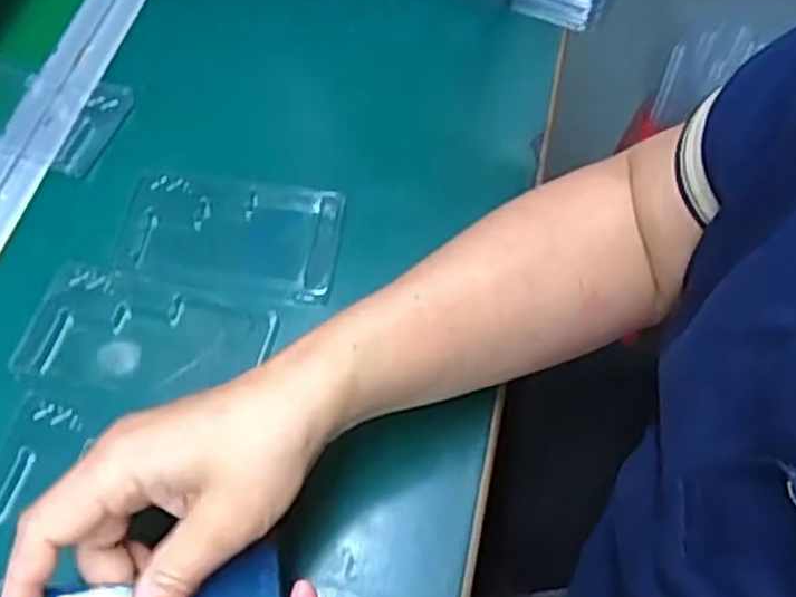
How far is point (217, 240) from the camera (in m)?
0.483
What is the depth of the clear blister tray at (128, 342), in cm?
45.1
